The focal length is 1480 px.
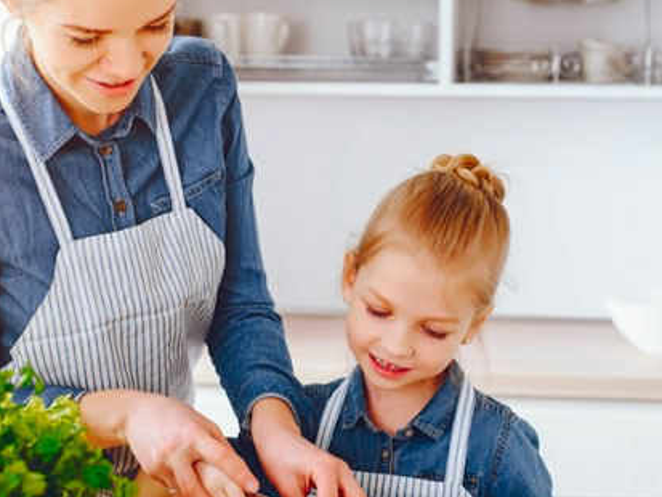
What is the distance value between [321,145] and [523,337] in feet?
2.07

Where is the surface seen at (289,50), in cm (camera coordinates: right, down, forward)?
(-9, -43, 320)

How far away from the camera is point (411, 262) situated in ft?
5.22

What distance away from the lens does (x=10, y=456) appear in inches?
41.5

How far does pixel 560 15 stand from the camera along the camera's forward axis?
10.3 ft

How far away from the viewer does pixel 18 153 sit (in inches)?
59.0

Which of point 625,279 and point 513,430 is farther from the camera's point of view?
point 625,279

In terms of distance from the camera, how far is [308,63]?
3.00m

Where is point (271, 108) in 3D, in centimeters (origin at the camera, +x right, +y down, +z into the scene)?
(-13, -31, 325)

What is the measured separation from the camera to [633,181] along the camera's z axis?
3.20 m

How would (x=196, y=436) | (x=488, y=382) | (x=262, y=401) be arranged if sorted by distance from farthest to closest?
(x=488, y=382) → (x=262, y=401) → (x=196, y=436)

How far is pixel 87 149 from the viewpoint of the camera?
5.09 feet

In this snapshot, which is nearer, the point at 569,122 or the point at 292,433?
the point at 292,433

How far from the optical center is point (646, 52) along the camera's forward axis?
9.99 ft

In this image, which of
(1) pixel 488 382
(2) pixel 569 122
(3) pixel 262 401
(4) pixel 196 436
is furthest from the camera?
(2) pixel 569 122

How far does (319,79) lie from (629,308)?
2.60 ft

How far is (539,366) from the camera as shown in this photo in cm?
270

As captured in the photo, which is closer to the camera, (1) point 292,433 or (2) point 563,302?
(1) point 292,433

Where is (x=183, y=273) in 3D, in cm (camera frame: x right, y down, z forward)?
(-16, 3, 164)

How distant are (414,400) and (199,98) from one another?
421 mm

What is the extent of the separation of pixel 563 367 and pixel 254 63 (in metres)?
0.90

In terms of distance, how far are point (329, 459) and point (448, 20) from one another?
5.52ft

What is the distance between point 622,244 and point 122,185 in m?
1.85
